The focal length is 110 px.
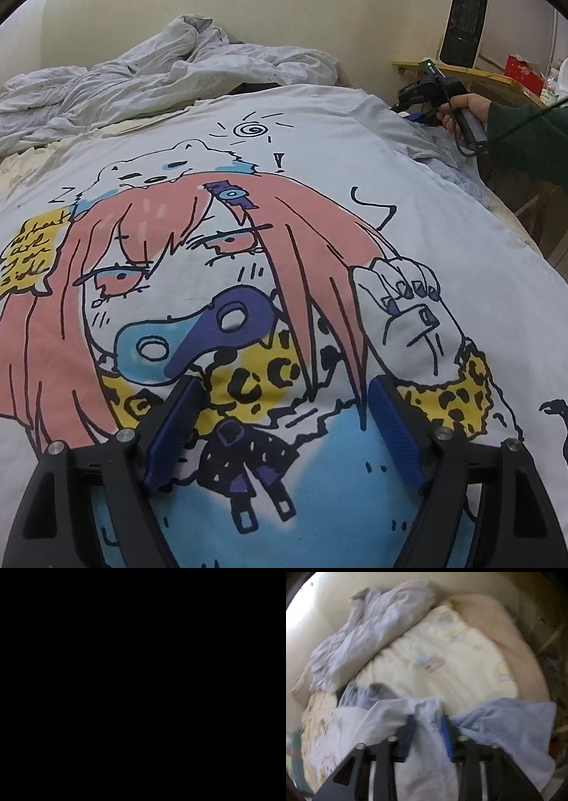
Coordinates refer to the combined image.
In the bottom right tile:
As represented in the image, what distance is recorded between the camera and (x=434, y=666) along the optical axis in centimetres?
18.1

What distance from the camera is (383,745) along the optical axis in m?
0.068

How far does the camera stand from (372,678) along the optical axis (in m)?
0.242

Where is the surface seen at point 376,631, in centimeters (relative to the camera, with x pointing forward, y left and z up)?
(27.5, 15.5, 17.9)

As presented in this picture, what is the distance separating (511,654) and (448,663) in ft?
0.367

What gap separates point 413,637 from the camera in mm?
265

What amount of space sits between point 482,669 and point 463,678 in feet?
0.098

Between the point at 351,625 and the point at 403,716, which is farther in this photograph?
the point at 351,625

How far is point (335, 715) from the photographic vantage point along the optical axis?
0.149 m

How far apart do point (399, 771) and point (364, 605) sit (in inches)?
33.42

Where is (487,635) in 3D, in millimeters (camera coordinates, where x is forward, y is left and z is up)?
(176, -121, 110)

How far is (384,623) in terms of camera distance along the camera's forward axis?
10.80 inches

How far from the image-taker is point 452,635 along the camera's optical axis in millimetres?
209

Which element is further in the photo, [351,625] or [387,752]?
[351,625]

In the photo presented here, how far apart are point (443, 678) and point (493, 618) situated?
0.243 m

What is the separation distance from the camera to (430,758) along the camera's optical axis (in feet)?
0.379

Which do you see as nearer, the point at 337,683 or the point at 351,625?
the point at 337,683
